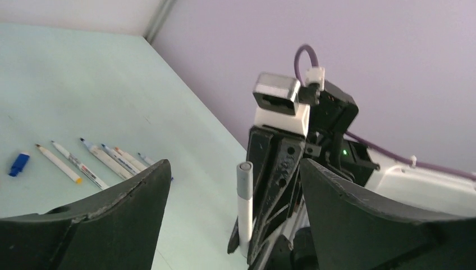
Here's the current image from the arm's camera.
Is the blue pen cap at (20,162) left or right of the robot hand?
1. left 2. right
1
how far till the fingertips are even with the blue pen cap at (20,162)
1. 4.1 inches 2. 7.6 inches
1
